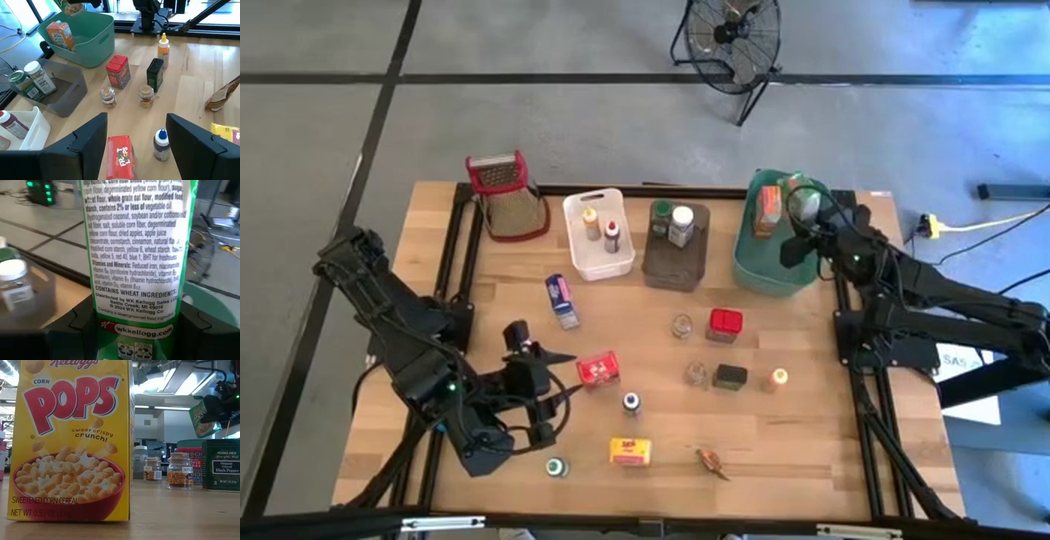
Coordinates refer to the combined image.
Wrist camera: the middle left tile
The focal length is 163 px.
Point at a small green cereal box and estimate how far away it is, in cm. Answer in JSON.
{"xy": [137, 265], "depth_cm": 6.3}
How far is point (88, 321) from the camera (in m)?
0.066
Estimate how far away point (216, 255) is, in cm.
217.6
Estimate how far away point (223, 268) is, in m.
1.950
